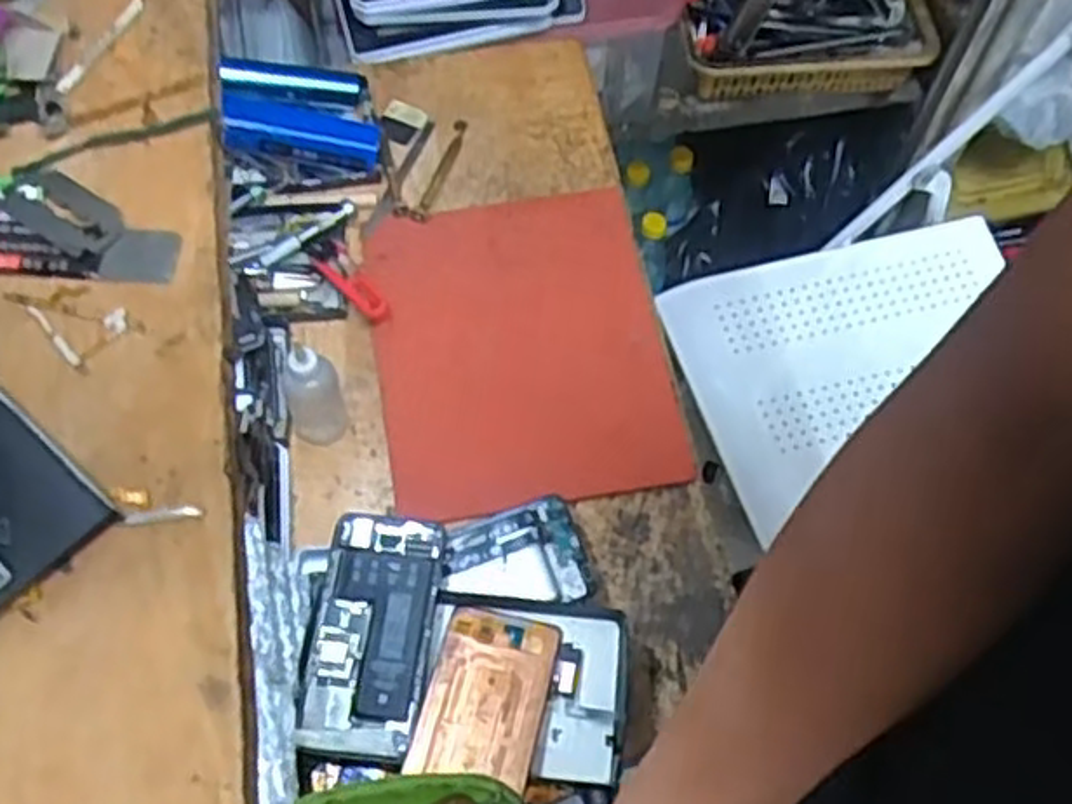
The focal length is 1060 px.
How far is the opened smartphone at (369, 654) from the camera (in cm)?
63.5
